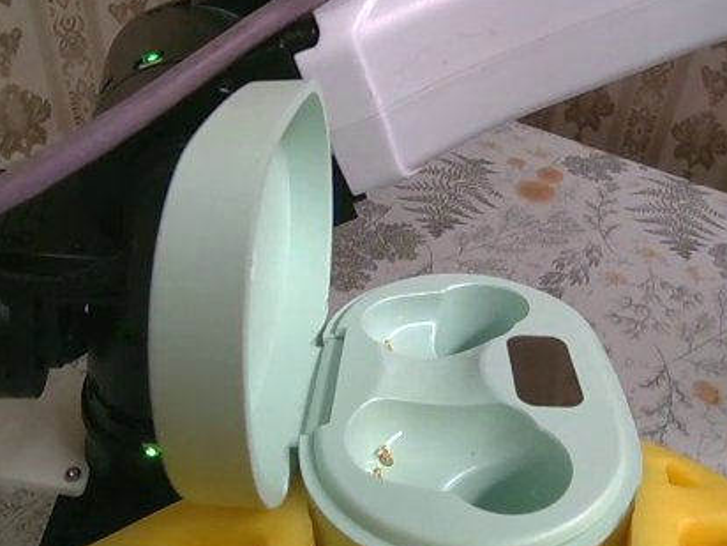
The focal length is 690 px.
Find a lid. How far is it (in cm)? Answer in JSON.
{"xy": [244, 242], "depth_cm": 5.6}
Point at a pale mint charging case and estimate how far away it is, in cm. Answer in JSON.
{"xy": [452, 532], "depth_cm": 6.5}
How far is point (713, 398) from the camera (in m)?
0.49
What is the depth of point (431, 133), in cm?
19.9
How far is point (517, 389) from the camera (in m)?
0.09
